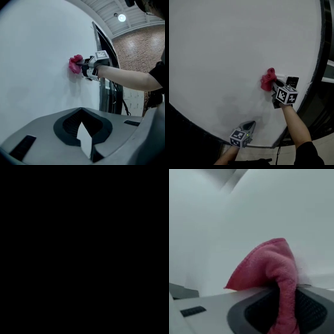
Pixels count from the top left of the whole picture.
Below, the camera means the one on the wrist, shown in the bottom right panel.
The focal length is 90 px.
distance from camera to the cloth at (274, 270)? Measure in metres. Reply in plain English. Seen from the camera, the cloth at (274, 270) lies at a depth of 0.096 m.
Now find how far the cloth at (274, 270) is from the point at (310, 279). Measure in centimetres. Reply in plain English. The distance of the point at (310, 279) from the cloth at (274, 270) is about 4.5 cm.
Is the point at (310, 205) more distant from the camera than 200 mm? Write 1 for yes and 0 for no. 0
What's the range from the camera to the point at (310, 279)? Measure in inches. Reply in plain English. Looking through the camera, the point at (310, 279) is about 3.5 in away.
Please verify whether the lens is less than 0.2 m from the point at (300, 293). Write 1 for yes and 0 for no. 1
